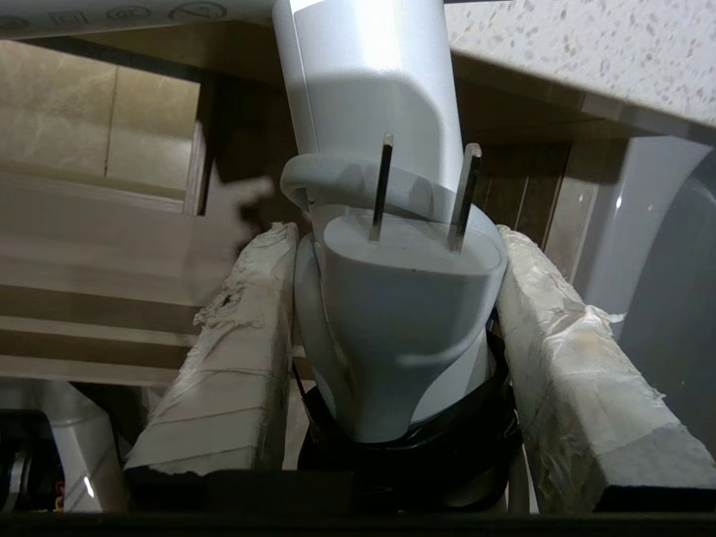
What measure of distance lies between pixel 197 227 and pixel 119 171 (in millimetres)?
313

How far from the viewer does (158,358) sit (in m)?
0.60

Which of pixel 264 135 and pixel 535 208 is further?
pixel 264 135

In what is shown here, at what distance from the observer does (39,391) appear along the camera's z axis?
74.7 centimetres

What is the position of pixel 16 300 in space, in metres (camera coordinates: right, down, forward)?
(-0.463, 0.043, 0.647)

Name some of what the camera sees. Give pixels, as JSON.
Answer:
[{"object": "black tie", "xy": [428, 448]}, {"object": "hair dryer", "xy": [368, 104]}, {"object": "white plug", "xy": [409, 299]}]

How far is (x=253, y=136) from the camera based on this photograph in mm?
729

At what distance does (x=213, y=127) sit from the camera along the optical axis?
2.049 ft

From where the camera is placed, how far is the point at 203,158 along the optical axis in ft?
2.01

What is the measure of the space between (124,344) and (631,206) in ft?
2.06

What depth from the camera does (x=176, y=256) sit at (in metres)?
0.74

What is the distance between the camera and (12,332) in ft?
1.89

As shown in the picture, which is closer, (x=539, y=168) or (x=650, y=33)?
(x=650, y=33)

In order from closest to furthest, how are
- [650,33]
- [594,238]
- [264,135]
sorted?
1. [650,33]
2. [594,238]
3. [264,135]

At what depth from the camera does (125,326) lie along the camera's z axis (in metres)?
0.64

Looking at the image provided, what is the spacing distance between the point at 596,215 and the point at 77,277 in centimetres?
70.5

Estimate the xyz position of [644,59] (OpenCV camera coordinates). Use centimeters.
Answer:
(13.5, -9.9, 22.7)

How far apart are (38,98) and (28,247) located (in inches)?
13.80
